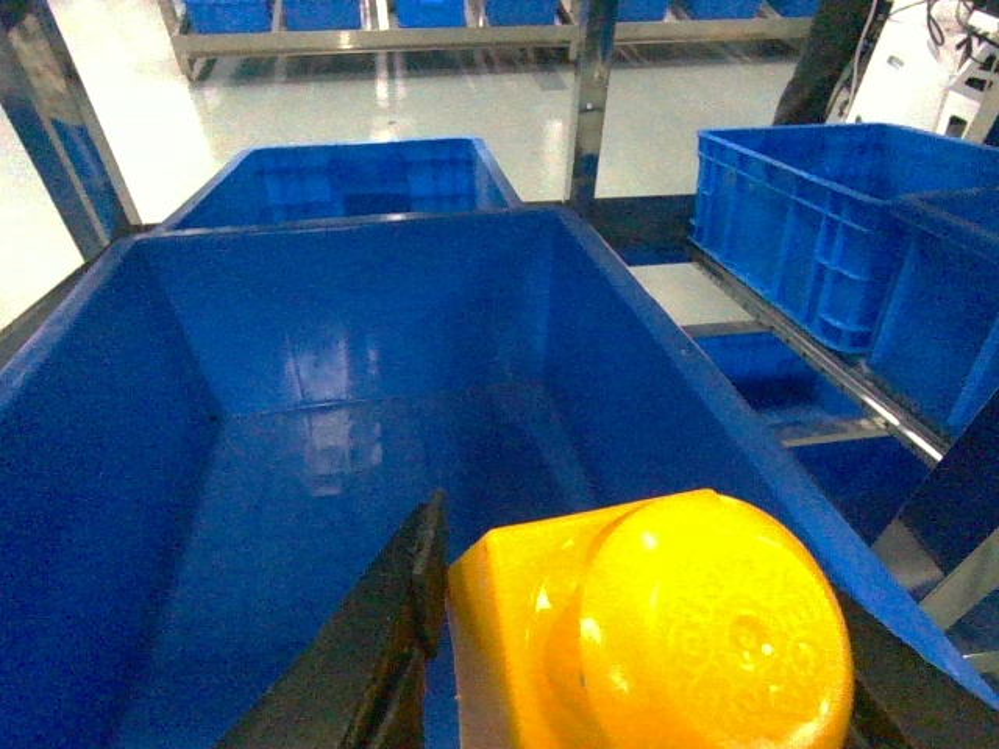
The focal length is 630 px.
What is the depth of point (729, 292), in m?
0.922
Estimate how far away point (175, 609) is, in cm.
40.7
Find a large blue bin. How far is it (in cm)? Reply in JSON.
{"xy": [314, 470], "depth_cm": 51.5}
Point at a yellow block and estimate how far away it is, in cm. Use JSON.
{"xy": [656, 626], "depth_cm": 6.1}
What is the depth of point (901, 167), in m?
0.977
